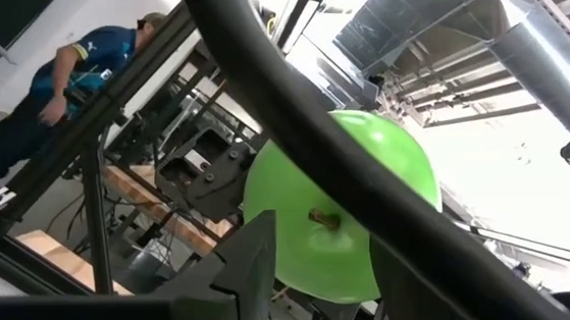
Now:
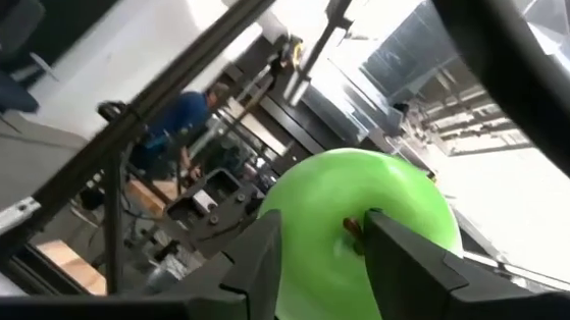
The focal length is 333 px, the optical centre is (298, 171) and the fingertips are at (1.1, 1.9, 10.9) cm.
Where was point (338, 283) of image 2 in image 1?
[326, 250]
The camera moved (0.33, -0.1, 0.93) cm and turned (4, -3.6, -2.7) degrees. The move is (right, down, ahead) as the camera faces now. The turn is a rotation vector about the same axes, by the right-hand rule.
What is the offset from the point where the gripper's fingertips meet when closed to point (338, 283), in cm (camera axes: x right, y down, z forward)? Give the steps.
Match in image 1: (326, 250)
Lens distortion: small, but the shift is too small to rely on once the turn is undone
Depth by eye ≈ 10.6 cm
Right of the camera = (x - centre x) × depth / focal length = (338 - 298) × 10.6 / 333 = 1.3 cm
Down from the camera = (y - centre y) × depth / focal length = (283 - 171) × 10.6 / 333 = 3.6 cm
Offset = (right, down, depth) - fingertips = (1.3, 3.6, 10.6) - (1.1, 1.9, 10.9) = (0.2, 1.7, -0.3) cm
Between the fingers? maybe
